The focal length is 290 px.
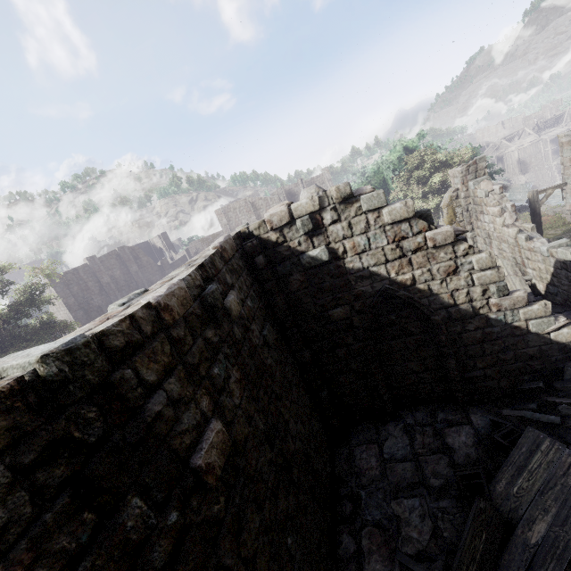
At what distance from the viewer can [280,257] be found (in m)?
7.24

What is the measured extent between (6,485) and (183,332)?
6.33 ft

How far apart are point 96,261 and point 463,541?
45.7 meters

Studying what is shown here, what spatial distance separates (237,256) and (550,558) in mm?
7528

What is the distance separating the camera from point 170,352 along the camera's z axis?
119 inches

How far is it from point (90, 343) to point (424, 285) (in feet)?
23.0

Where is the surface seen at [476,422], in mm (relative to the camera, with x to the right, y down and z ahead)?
(5095, 3646, 7602)

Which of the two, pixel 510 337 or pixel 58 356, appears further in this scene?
pixel 510 337

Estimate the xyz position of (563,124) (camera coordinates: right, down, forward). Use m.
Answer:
(63.58, -36.84, 65.31)

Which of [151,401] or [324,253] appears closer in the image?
[151,401]

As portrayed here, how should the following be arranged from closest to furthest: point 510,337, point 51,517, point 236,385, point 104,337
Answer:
point 51,517
point 104,337
point 236,385
point 510,337

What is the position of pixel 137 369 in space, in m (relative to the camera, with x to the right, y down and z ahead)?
(-1.32, 0.75, 2.55)

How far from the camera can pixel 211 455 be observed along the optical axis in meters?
3.03

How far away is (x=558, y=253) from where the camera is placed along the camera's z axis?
9891mm

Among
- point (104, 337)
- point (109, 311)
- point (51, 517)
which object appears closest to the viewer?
point (51, 517)

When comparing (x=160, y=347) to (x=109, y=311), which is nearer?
(x=160, y=347)

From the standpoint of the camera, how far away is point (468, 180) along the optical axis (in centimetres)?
1453

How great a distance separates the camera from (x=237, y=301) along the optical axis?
509 cm

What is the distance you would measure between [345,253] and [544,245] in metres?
8.84

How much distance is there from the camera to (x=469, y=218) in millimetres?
15039

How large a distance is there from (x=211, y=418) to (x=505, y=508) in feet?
20.3

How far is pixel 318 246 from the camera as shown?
278 inches

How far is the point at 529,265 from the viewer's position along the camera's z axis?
1179 cm
